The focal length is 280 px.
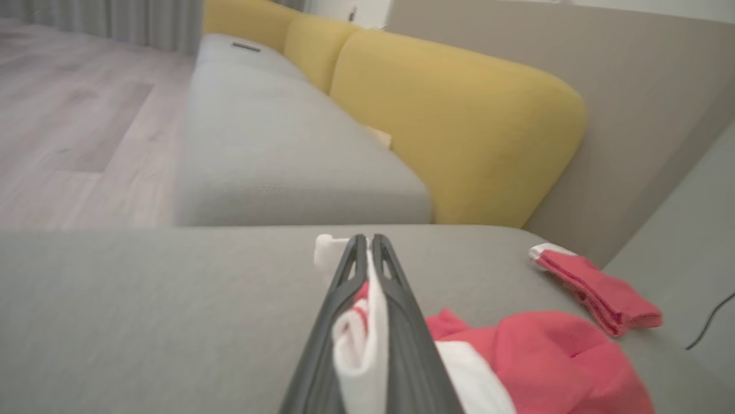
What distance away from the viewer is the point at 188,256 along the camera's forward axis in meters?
0.266

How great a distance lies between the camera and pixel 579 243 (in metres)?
0.744

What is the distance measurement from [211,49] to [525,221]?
1719mm

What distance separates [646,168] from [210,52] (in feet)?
5.855

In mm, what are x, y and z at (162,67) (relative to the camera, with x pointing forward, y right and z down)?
(2160, -1632, -1208)

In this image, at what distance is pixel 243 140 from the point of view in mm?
569

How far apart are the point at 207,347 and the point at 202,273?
7.8cm

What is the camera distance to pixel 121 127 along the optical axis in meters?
1.183

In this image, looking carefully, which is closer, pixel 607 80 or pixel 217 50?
pixel 607 80

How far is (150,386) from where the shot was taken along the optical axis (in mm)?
165

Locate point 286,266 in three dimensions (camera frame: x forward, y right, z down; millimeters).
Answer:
(289, -83, 49)

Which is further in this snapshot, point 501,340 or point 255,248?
point 255,248

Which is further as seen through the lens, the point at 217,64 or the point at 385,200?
the point at 217,64

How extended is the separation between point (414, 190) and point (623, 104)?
1.836ft

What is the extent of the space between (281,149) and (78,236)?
14.81 inches

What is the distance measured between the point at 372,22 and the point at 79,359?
204.9 centimetres

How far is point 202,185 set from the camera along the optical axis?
47.2 cm

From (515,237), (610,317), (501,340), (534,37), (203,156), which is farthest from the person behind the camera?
(534,37)

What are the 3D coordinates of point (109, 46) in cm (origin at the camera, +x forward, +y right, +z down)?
(225.4, -219.1, -146.9)

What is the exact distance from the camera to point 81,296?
200 millimetres

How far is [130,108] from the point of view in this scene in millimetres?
1373

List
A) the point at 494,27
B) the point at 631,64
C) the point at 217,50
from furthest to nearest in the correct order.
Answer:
the point at 217,50, the point at 494,27, the point at 631,64

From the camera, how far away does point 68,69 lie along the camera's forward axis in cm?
156.5
